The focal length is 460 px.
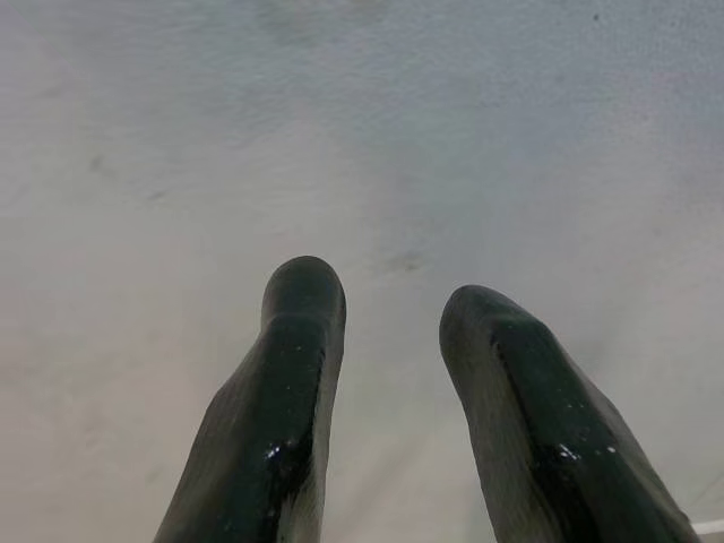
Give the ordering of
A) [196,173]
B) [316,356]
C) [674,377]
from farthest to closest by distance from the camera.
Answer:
1. [674,377]
2. [196,173]
3. [316,356]

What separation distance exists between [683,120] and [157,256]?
31.6 cm

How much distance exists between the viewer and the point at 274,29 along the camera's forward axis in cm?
20.4

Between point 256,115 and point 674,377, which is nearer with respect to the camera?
point 256,115

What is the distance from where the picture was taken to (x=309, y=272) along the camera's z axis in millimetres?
95

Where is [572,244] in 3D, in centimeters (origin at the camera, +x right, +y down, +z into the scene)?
(14.0, -2.0, 30.8)

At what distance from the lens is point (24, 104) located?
20.6 centimetres

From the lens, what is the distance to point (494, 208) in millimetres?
281

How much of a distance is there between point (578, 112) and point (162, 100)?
216 mm

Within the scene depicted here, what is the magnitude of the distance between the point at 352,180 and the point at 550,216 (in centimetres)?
13.1

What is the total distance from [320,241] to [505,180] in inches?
4.54

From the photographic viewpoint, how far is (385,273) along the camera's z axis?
0.30 metres

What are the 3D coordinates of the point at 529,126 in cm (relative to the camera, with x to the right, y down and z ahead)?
(9.0, -8.1, 25.1)

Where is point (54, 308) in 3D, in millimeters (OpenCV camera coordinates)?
(-192, 21, 282)

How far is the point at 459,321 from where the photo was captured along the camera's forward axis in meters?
0.09

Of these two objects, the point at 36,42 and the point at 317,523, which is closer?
the point at 317,523

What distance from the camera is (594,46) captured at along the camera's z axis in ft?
0.75

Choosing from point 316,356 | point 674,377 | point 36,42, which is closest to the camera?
point 316,356

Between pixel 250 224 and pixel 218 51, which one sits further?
pixel 250 224

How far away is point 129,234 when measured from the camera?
0.26 meters

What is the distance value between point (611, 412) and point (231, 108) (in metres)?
0.21

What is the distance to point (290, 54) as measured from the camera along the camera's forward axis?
21.2 centimetres

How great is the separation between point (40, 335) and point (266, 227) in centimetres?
16.9
